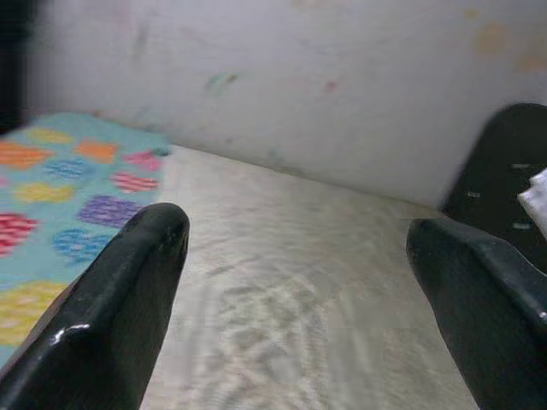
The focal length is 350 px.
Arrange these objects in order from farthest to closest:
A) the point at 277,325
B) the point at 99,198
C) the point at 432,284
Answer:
the point at 99,198 → the point at 277,325 → the point at 432,284

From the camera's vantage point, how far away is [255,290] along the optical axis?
733 mm

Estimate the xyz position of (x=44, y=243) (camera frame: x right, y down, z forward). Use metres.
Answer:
(-0.447, 0.074, 0.668)

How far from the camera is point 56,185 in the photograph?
2.782ft

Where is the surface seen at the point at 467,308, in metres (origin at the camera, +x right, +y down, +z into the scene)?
(0.041, 0.022, 0.074)

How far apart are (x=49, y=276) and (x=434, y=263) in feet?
2.25

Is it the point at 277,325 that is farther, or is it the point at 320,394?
the point at 277,325

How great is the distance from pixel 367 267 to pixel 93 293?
95.1cm

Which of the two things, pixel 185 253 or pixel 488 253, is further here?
pixel 185 253

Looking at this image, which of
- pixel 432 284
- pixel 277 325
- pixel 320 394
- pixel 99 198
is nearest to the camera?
pixel 432 284

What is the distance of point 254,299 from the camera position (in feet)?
2.32

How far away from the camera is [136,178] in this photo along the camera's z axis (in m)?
1.00

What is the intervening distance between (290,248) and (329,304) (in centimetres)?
20.5

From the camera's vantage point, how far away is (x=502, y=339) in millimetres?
63

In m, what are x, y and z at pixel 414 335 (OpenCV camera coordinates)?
(0.307, 0.287, 0.764)

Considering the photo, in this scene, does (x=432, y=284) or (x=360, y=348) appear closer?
(x=432, y=284)

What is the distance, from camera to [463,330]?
7.5 cm

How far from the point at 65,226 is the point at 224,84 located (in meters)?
0.81

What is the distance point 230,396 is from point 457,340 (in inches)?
20.14

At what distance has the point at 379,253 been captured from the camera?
105.2cm

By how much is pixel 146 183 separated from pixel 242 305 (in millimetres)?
506

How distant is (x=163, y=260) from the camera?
0.262ft

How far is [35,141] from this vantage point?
0.99m
